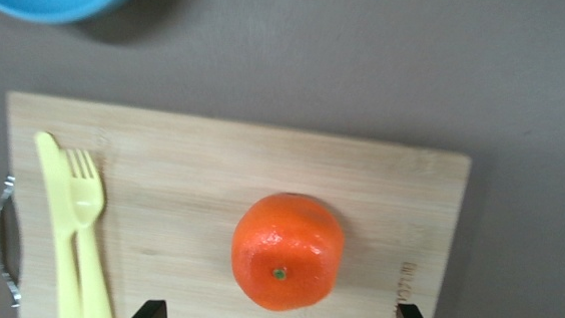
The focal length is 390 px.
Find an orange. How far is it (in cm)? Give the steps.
Position in the image: (287, 251)
Opposite edges: (288, 194), (288, 310)
Size in pixels = 310 − 194 = 116 px
Actual size ≈ 7.5 cm
Distance = focal length × actual size ÷ size in pixels = 390 × 7.5 ÷ 116 = 25.2 cm
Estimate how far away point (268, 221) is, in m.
0.235
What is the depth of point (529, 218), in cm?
29.2
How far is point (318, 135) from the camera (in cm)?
27.3
